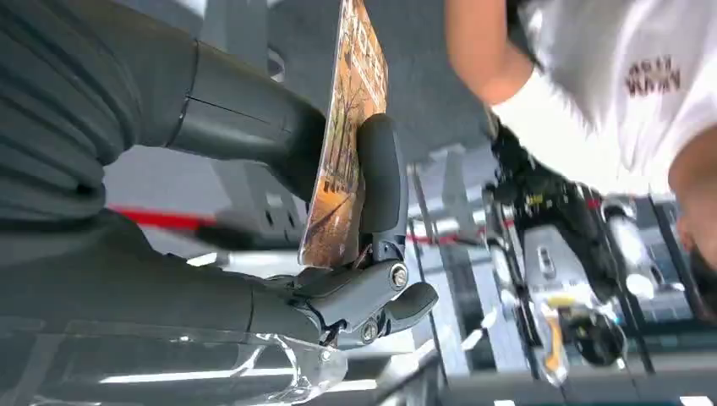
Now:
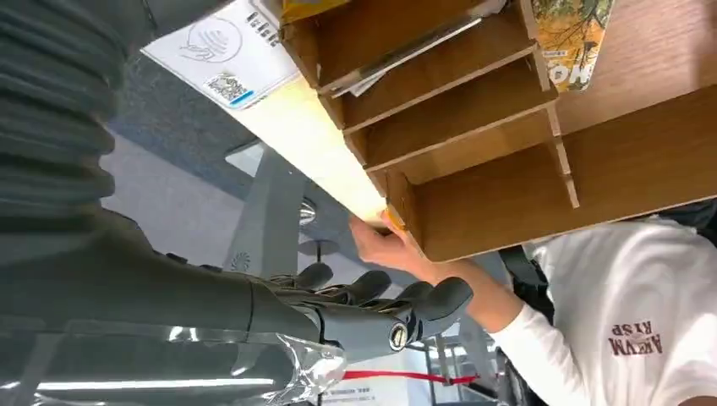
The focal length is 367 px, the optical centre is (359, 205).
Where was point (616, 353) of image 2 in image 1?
[633, 94]
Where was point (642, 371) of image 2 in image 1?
[657, 110]
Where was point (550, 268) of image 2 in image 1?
[553, 36]
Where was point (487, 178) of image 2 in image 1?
out of view
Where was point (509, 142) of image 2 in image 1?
out of view
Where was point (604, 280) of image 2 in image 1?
[618, 23]
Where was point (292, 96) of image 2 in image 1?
out of view
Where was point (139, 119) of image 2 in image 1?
out of view
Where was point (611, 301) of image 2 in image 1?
[627, 43]
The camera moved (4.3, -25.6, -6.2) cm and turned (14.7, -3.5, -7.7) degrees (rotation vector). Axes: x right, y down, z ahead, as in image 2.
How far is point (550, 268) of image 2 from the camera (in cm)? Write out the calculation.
In image 1: (553, 36)
Lens distortion: small
Without the rotation = (553, 36) rotated by (-14.7, 3.5, 7.7) degrees = (582, 163)
Shift in y = 163 − 268 = -105 px
Pixels from centre = 163 − 205 = -42 px
Depth = (focal length × move down − pixels from centre × move ahead) / shift = (367 × (-25.6) − (-42) × (-6.2)) / (-105) = (-9395.2 − 260.4) / (-105) = -9655.6 / (-105) = 92.0 cm
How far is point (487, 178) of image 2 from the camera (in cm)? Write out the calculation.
In image 1: out of view, so can't triangulate
Depth ≈ 25.1 cm
